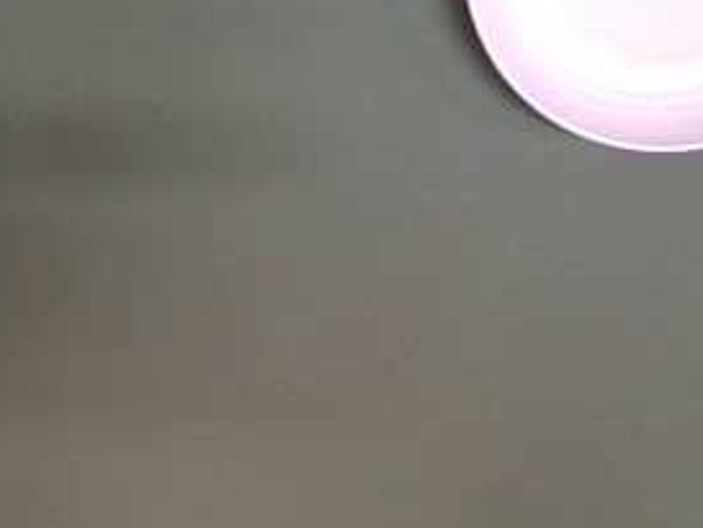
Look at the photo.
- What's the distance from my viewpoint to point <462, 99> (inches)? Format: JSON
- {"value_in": 19.4}
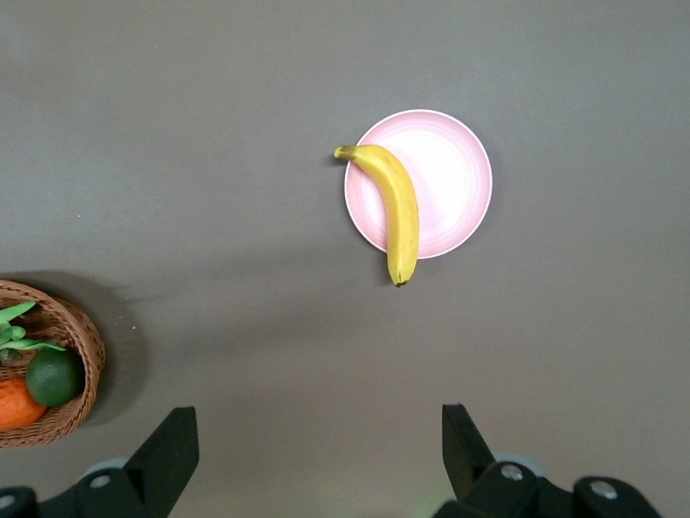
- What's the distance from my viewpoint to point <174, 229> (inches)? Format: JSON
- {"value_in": 23.5}
